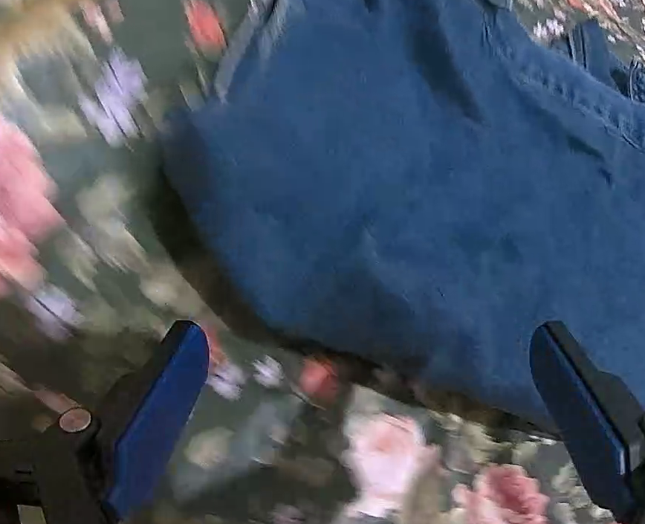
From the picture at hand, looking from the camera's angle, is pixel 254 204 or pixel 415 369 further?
pixel 415 369

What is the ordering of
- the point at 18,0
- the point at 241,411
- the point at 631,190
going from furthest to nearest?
1. the point at 631,190
2. the point at 241,411
3. the point at 18,0

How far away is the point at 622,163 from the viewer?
0.240 metres

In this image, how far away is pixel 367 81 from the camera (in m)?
0.172

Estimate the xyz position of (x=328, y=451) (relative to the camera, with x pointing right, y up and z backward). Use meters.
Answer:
(0.001, -0.084, -0.189)

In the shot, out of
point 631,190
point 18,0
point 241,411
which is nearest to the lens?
point 18,0

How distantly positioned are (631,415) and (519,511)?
0.154 metres

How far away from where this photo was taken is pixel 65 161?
0.125 m

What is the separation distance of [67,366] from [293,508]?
0.108 m

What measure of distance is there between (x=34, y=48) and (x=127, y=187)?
59 millimetres

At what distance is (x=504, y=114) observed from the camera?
0.722 feet

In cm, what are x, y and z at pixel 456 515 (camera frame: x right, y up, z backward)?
(5.9, -12.1, -18.4)

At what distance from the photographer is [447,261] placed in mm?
165

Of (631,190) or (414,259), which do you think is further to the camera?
(631,190)

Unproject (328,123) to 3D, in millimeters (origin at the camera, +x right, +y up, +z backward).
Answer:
(2, 47, -152)

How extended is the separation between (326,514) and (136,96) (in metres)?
0.181

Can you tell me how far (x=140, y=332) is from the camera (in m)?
0.148

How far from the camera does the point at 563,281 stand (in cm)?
19.6

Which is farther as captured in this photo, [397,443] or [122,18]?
[397,443]

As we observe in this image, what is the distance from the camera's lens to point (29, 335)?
4.77 inches

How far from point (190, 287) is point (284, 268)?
40 millimetres

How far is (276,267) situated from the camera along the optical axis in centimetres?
14.1

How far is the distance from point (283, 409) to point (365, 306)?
68 millimetres
